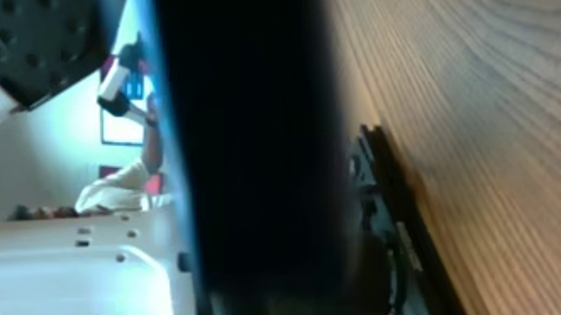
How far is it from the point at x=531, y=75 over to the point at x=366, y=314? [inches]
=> Approximately 7.4 in.
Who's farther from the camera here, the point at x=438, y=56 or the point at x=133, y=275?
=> That would be the point at x=438, y=56.
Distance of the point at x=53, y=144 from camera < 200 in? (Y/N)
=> Y.
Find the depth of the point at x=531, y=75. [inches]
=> 11.5 in from the camera.
